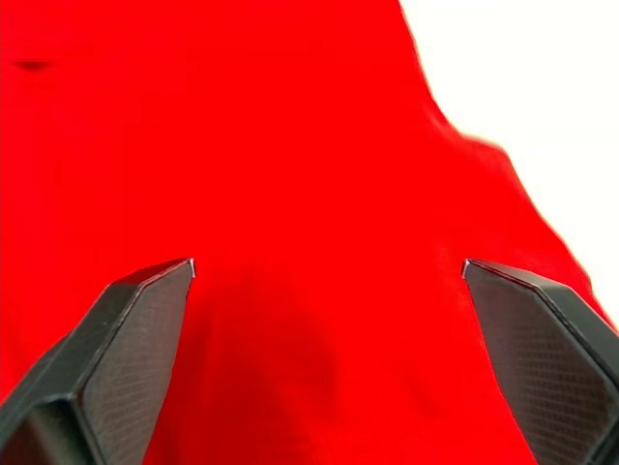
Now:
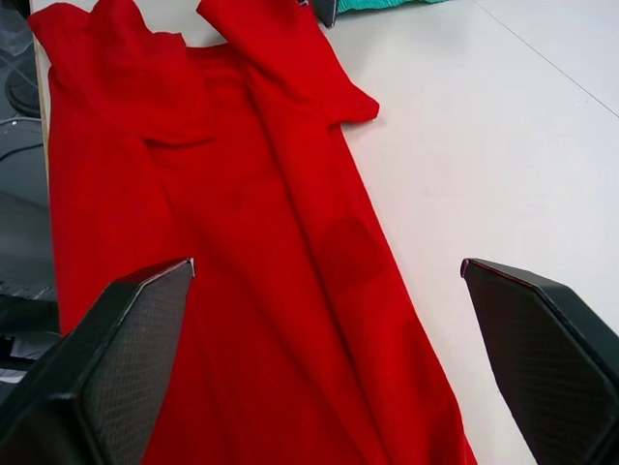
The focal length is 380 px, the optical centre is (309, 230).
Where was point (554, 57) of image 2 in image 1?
out of view
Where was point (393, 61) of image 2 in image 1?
out of view
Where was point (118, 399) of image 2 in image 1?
on the gripper
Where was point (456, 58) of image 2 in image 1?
out of view
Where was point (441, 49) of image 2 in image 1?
out of view
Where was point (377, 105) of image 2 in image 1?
out of view
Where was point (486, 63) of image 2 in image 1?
out of view
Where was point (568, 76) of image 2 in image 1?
out of view
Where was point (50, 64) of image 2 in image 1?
out of view
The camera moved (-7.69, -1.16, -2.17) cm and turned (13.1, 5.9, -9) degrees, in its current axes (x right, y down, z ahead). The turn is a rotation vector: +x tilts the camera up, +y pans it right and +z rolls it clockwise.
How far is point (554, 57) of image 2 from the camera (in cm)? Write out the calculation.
Same point in image 1: out of view, so can't triangulate
Depth ≈ 32.5 cm
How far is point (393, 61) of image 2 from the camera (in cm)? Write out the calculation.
Same point in image 1: out of view, so can't triangulate
Depth ≈ 31.3 cm
